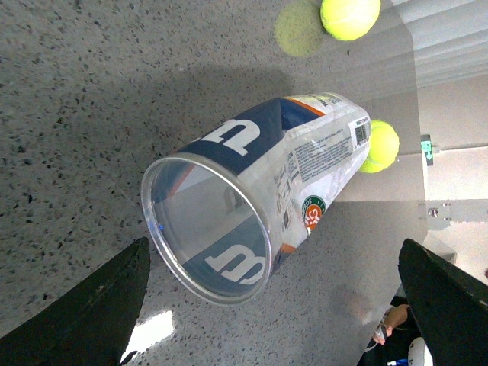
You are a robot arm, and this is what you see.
**How far ahead of your fingertips is the tennis can seen at column 267, row 191, counting only the way the gripper faces? Give it in centimeters. Leave out the unit.**
2.9

**In the gripper's own coordinates, how far up or down is the tennis can seen at column 267, row 191 from its approach axis? Give it in centimeters.**
0.6 up

